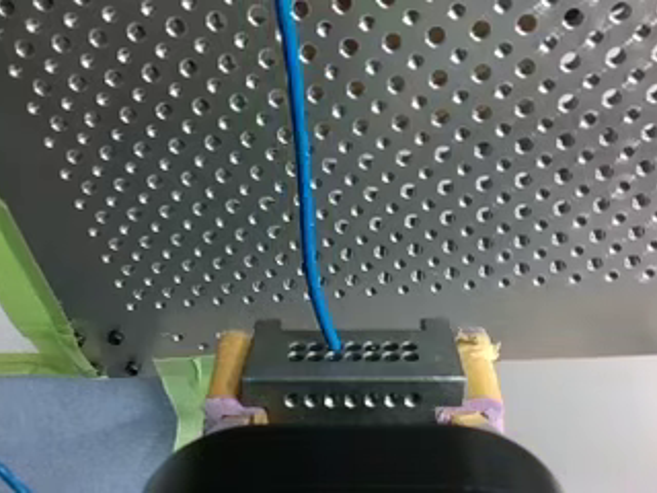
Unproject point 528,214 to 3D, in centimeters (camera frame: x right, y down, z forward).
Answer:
(11.0, -1.7, 33.7)

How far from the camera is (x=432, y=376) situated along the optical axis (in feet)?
0.35

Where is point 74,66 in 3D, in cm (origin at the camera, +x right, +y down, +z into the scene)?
(-12.7, -9.0, 31.7)

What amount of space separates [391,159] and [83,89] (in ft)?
0.53

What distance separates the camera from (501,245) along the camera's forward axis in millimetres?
350

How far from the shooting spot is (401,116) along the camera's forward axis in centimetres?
31.6

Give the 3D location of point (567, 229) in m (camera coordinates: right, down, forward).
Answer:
(0.132, -0.010, 0.339)

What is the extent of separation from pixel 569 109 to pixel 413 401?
23.7 centimetres

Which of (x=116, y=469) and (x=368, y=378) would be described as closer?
(x=368, y=378)

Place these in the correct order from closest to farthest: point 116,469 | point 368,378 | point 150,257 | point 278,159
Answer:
point 368,378
point 278,159
point 150,257
point 116,469

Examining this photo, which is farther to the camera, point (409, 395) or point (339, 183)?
point (339, 183)

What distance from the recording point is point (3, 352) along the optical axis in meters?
0.45

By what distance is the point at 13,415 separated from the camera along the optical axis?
1.635 ft

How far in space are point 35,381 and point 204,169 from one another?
0.797 feet

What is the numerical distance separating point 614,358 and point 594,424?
6.7cm

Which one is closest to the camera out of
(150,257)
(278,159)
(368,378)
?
(368,378)

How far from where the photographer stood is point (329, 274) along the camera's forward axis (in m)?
0.38

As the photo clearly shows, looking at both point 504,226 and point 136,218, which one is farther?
point 136,218

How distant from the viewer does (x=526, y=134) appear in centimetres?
31.0

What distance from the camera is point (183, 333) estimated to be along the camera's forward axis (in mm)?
421

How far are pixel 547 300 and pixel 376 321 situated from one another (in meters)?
0.10

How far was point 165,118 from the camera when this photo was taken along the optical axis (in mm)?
328

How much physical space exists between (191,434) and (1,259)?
0.582 feet
